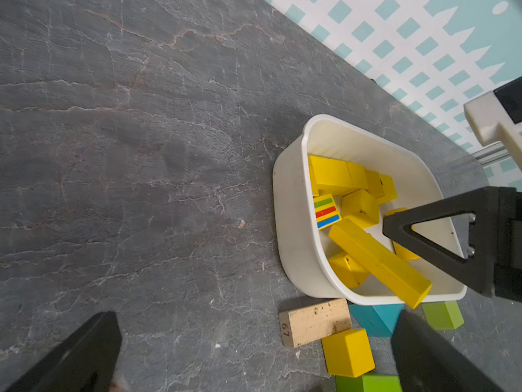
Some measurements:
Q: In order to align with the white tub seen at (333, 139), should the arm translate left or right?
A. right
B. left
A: A
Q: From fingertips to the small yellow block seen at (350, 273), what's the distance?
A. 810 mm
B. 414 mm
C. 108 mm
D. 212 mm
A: D
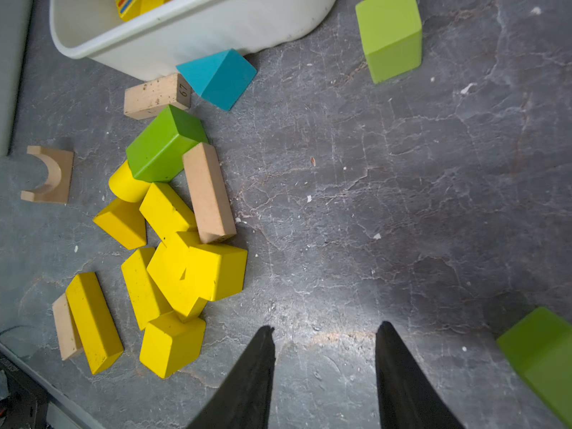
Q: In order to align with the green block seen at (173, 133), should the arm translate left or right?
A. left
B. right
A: A
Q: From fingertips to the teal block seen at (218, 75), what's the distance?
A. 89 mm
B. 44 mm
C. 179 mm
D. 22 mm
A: C
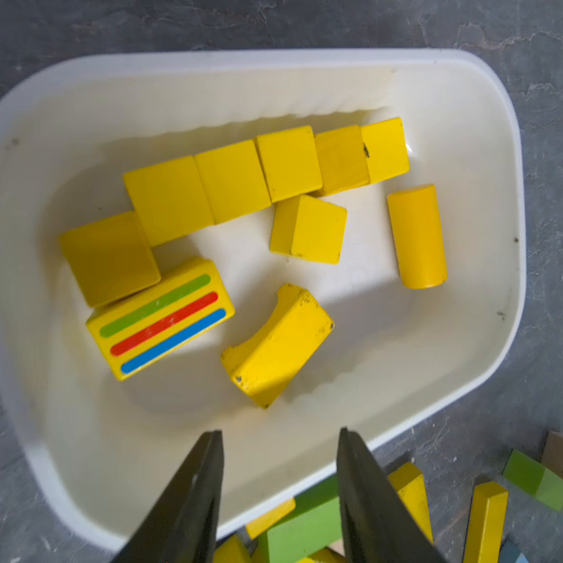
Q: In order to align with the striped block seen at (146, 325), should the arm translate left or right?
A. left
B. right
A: A
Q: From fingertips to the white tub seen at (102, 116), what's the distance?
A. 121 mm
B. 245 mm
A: A
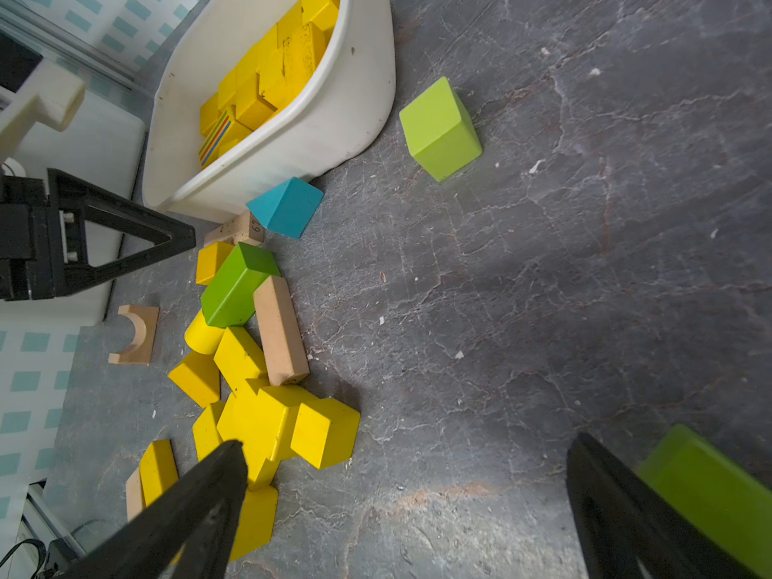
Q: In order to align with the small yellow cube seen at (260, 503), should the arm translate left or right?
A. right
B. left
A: B
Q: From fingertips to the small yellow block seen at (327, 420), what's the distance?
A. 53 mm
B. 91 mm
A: B
